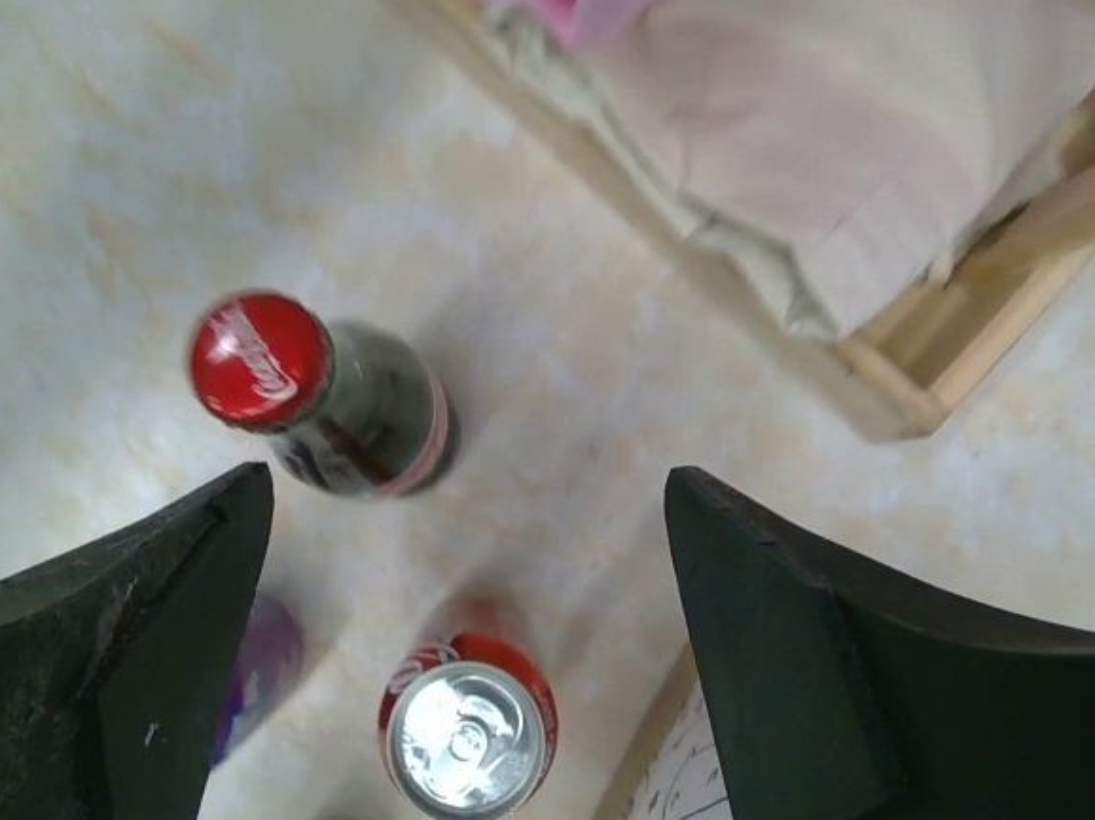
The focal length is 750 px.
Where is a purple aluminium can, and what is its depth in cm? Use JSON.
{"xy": [268, 669], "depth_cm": 30.7}
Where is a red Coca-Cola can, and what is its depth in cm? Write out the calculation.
Location: (470, 724)
Opposite edges: (381, 708), (556, 708)
Size in the image = 556 − 381 = 175 px
Physical size ≈ 6.1 cm
Depth = focal length × physical size ÷ size in the image = 750 × 6.1 ÷ 175 = 26.1 cm
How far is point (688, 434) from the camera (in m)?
0.383
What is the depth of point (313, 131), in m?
0.410
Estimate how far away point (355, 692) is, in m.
0.364
